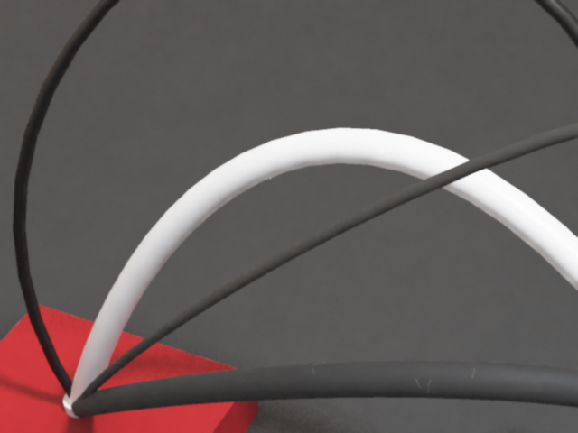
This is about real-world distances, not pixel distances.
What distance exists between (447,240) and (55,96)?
28.0 cm

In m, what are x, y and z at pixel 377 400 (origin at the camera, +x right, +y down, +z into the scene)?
(0.041, 0.084, 0.596)

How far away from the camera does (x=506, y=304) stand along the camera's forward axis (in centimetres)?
64.0

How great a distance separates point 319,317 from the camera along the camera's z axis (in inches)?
25.28

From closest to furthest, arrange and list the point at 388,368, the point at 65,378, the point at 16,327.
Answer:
the point at 388,368
the point at 65,378
the point at 16,327

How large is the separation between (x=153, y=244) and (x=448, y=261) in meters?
0.236

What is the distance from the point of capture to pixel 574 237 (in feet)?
1.338

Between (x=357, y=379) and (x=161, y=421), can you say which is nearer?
(x=357, y=379)

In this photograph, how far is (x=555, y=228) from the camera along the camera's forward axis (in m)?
0.406

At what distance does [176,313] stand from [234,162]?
222mm

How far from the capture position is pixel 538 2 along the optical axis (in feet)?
1.195

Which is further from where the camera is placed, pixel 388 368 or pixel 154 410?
pixel 154 410

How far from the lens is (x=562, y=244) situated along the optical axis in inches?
15.93

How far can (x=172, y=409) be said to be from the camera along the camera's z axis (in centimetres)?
56.1

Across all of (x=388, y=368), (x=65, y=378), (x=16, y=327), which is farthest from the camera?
(x=16, y=327)

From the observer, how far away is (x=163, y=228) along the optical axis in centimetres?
46.6

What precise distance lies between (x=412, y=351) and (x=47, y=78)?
25.6 centimetres

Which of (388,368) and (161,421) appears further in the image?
(161,421)

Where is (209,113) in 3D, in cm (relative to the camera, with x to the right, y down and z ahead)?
(-4.8, -6.3, 79.0)

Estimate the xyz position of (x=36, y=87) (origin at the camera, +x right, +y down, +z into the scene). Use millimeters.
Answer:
(-160, -81, 825)

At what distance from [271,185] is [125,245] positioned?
9.0 cm

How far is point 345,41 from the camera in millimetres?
844

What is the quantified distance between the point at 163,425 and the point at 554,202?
263 millimetres
